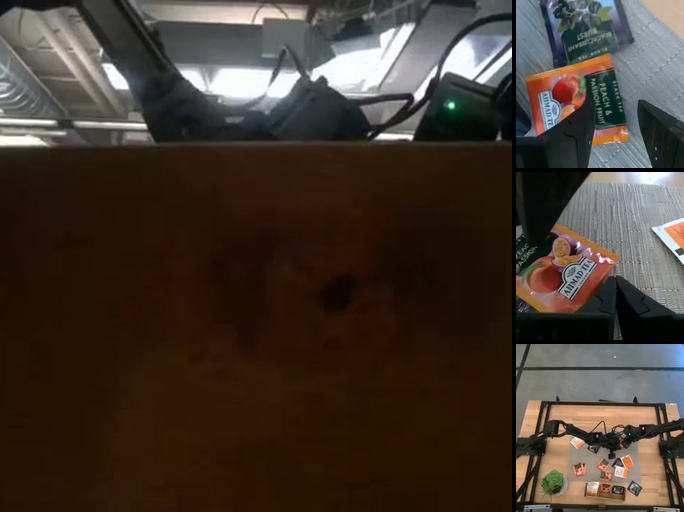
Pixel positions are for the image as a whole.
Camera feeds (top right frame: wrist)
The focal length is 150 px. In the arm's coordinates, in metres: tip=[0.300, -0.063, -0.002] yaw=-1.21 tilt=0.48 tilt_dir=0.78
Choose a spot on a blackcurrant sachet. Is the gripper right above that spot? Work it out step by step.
Blackcurrant sachet: at (585, 28)
Going straight down, the gripper lands at: (618, 109)
Gap right in the image ≈ -0.025 m
Gap up in the image ≈ 0.063 m
Image right, in the arm's axes = (cos(yaw), sin(yaw)) = (cos(-1.21), sin(-1.21)) = (0.353, -0.936)
Image up, in the arm's axes = (-sin(yaw), cos(yaw)) = (0.936, 0.353)
Move = gap right × image right + gap up × image up = -0.025 × (0.353, -0.936) + 0.063 × (0.936, 0.353) = (0.050, 0.046) m
New position = tip + move = (0.300, -0.063) + (0.050, 0.046) = (0.350, -0.017) m
Length of the move = √(0.050² + 0.046²) = 0.068 m
Lined up (within 0.02 m)? 0.068 ≥ 0.02, so no
